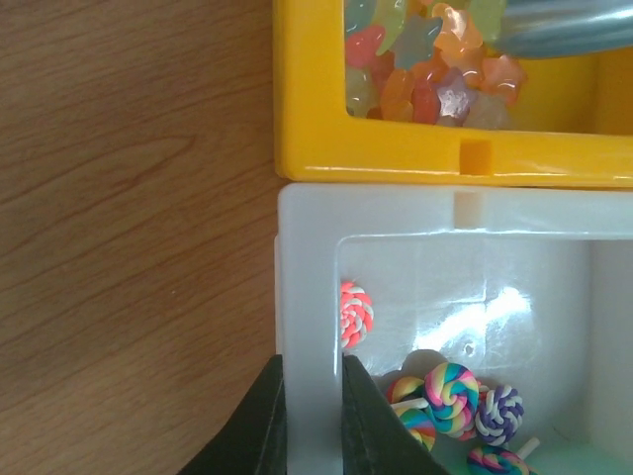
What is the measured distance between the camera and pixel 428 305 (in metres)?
0.156

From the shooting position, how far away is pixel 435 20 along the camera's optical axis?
14.1 cm

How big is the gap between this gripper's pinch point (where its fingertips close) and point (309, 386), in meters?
0.021

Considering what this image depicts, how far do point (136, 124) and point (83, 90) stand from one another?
1.9cm

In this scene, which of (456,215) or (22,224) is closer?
(456,215)

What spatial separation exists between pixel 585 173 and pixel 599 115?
11.7cm

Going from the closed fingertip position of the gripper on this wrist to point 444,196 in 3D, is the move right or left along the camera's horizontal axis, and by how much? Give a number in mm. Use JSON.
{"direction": "right", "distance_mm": 24}

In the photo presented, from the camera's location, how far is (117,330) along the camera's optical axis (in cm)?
13.0

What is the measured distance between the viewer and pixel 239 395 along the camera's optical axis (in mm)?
141

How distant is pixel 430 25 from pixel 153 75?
10.1 cm

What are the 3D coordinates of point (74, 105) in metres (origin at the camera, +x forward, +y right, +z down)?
(0.125, -0.077, -0.044)

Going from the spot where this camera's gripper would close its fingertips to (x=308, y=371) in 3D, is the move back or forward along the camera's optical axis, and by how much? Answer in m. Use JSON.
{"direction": "back", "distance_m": 0.021}

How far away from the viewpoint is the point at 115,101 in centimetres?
12.8

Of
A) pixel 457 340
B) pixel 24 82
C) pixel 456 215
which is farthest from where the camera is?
pixel 457 340

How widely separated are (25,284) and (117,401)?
0.049m

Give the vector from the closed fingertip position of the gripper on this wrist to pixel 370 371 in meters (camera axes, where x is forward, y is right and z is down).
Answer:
(0.055, 0.022, 0.017)

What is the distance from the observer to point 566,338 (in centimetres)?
17.4

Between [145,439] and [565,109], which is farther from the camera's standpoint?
[565,109]

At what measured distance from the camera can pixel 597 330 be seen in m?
0.171

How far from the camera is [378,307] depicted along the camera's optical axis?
150 millimetres

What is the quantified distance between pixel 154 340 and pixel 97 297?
0.079ft

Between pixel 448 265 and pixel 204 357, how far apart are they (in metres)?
0.102

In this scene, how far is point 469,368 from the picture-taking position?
163 millimetres

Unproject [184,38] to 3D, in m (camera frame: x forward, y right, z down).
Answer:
(0.132, -0.044, -0.069)

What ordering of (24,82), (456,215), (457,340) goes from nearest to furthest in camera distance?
(456,215), (24,82), (457,340)

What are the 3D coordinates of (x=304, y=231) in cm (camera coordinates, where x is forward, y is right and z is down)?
(6.8, -0.1, -0.1)
